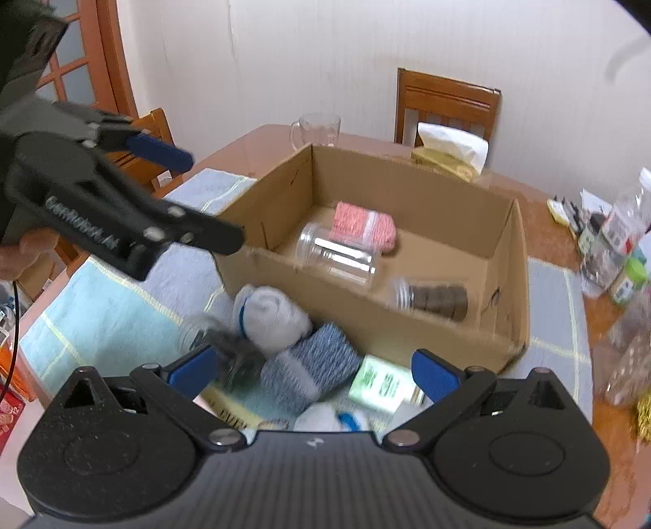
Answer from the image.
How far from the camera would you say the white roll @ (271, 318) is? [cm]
Around 24.0 cm.
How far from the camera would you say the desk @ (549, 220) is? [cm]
Around 45.8 cm.
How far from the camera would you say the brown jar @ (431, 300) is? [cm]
Around 28.5 cm.
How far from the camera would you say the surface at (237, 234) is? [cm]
Around 15.3 cm.
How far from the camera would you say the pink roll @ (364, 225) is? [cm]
Around 37.6 cm.
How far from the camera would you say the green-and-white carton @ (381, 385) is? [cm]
Around 25.2 cm.
